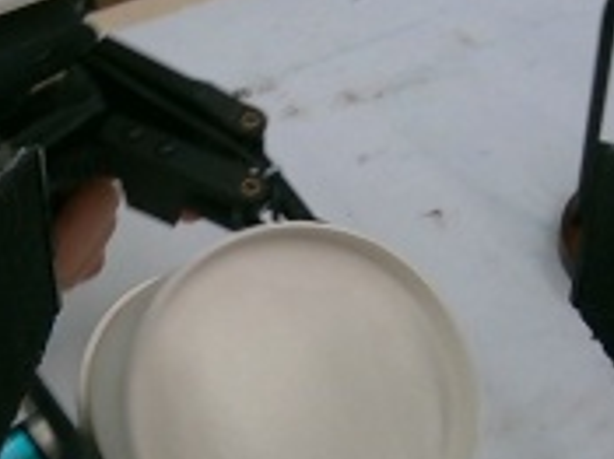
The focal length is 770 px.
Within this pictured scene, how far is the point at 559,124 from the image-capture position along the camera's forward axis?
0.442 meters

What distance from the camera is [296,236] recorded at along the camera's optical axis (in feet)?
0.596

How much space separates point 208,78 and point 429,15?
16.4 cm

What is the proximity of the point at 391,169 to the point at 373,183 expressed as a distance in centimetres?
1.5

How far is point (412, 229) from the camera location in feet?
1.265

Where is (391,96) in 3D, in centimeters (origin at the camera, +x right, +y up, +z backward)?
(5.1, 8.2, -47.5)

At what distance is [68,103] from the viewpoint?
0.657 ft

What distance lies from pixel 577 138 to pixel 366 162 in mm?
116

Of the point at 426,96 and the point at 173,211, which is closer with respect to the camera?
the point at 173,211

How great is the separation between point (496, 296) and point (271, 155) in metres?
0.156

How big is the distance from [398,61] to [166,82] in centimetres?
32.0

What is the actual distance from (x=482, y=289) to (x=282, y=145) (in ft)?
0.502

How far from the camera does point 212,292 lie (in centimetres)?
17.5

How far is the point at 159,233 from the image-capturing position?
39.7 centimetres

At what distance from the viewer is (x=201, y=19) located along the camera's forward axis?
1.875 ft

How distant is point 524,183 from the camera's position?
0.405 meters

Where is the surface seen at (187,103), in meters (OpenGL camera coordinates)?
(-0.033, 0.035, -0.208)

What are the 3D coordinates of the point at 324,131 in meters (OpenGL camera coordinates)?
(0.009, 0.058, -0.453)

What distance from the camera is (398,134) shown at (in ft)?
1.463
